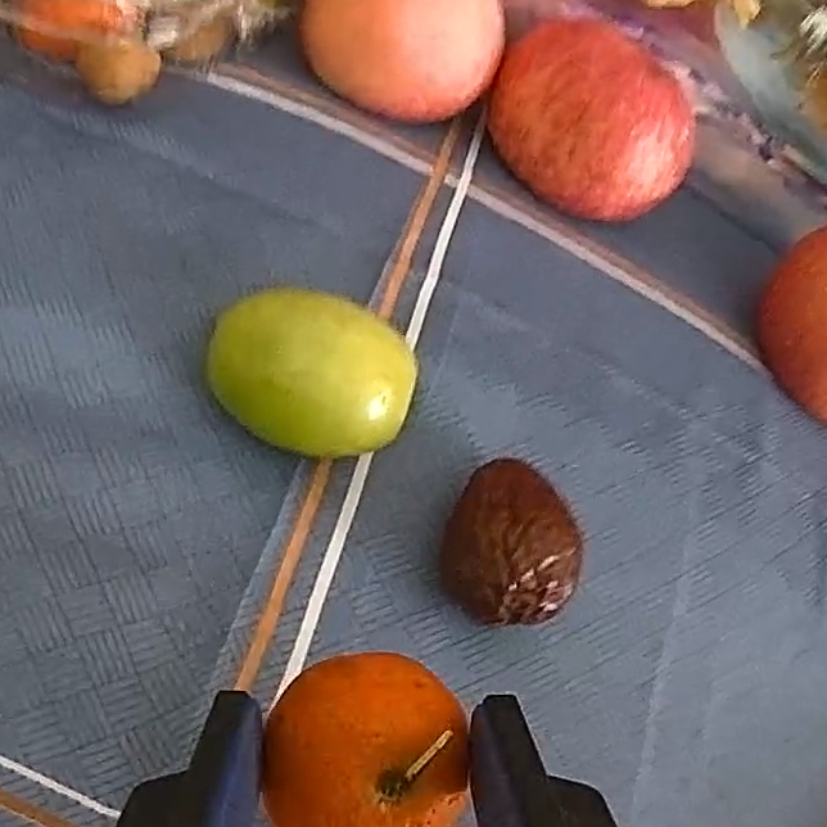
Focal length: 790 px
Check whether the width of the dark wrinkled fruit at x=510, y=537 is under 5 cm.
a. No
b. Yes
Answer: b
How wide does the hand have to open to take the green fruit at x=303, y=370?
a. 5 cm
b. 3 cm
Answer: a
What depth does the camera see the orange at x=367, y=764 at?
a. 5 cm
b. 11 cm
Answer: b
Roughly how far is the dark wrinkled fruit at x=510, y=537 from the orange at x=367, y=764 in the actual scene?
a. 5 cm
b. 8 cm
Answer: b
